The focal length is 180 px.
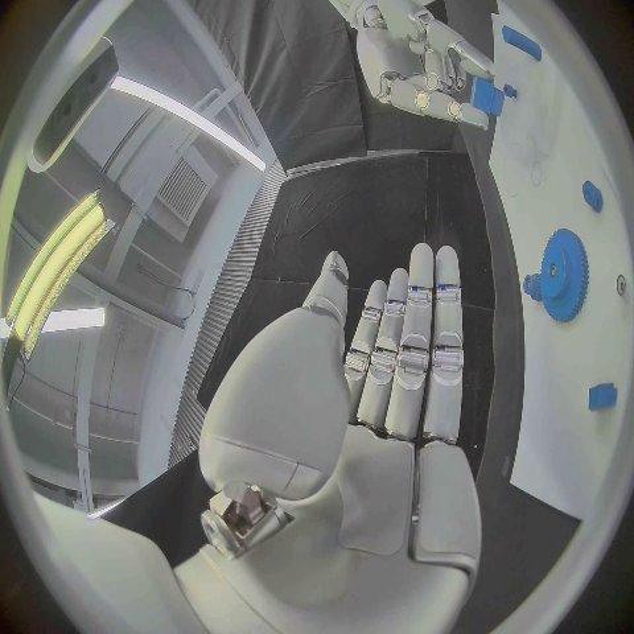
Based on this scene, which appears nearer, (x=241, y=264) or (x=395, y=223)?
(x=395, y=223)

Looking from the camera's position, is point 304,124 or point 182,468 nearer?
point 182,468

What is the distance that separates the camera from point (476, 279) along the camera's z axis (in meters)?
0.545

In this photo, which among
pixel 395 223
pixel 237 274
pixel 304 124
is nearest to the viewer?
pixel 395 223

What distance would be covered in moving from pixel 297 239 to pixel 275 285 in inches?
10.59

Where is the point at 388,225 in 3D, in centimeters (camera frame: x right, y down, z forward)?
(34.1, -37.5, 79.4)

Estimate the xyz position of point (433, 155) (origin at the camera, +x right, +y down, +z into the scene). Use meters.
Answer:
(0.699, -0.808, 0.782)

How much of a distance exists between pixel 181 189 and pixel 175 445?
2194mm

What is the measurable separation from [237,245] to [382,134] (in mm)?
1345

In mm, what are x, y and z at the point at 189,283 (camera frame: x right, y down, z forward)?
(-1443, -329, 1666)

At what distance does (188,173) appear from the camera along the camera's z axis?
5.056 feet

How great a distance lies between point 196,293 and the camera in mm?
1574

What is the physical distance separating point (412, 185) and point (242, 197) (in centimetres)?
178.0

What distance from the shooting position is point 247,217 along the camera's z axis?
59.27 inches

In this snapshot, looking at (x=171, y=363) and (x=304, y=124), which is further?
(x=171, y=363)

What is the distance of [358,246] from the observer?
0.841 metres

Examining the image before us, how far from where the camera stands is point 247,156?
4.748 feet

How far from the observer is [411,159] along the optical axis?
2.769ft

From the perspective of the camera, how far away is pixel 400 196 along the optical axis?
0.807 meters

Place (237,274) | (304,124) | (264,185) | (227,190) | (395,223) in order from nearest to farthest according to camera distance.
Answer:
(395,223) < (304,124) < (237,274) < (264,185) < (227,190)

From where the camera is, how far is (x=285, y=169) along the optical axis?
1.316m

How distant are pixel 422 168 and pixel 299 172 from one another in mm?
952

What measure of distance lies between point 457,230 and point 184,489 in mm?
1602
